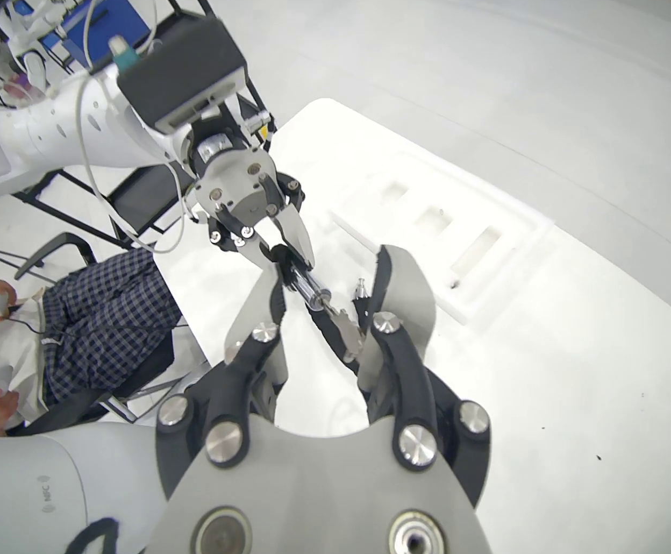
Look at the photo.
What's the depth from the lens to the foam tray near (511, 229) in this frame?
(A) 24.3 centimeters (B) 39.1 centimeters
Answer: (B)
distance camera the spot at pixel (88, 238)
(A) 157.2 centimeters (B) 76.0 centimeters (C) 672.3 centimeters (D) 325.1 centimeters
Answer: (A)
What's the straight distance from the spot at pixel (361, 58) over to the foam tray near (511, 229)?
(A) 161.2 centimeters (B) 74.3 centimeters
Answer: (A)
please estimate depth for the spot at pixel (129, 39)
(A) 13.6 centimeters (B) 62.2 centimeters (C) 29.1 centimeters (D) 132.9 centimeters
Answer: (D)
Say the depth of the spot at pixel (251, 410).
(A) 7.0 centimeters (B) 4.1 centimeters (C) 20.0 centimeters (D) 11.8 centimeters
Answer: (A)
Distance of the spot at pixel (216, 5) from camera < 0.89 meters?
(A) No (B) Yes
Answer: (A)
